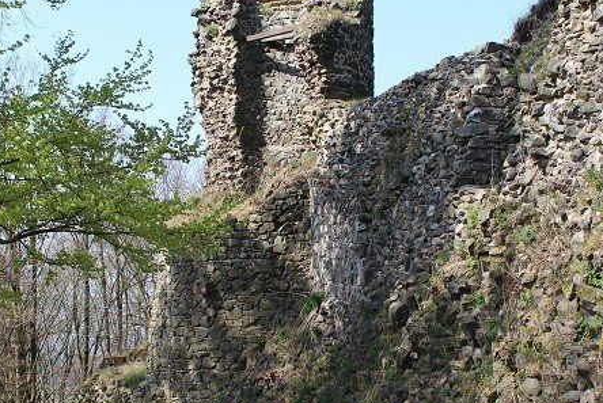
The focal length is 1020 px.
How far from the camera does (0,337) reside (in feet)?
84.5

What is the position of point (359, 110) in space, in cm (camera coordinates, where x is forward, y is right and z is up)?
(1547, 87, 136)

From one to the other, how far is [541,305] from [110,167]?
4974mm

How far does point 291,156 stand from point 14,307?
9.58 m

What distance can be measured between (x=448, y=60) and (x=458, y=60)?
24 cm

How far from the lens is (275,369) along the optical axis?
15.8 meters

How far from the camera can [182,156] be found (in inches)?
502

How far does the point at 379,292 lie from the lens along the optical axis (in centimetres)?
1365

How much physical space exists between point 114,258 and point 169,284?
1412 centimetres

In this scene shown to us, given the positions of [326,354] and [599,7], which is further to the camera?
[326,354]

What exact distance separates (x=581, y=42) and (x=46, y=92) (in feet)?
18.8

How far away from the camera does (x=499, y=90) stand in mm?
12160

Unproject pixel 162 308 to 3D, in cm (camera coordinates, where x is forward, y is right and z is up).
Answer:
(1814, -247, -191)

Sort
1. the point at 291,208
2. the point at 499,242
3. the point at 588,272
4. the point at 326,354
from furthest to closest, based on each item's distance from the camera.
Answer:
the point at 291,208 > the point at 326,354 > the point at 499,242 > the point at 588,272

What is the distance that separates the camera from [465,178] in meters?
12.0

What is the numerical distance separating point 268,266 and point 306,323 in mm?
1544

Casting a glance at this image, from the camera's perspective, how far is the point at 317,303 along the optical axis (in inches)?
632

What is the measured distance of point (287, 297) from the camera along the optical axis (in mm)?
16830

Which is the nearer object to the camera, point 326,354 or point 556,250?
point 556,250

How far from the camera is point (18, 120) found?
10940mm

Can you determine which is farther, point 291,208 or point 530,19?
point 291,208

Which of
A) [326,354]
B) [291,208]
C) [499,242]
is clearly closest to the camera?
[499,242]

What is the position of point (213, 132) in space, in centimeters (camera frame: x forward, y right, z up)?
(1918, -163, 128)
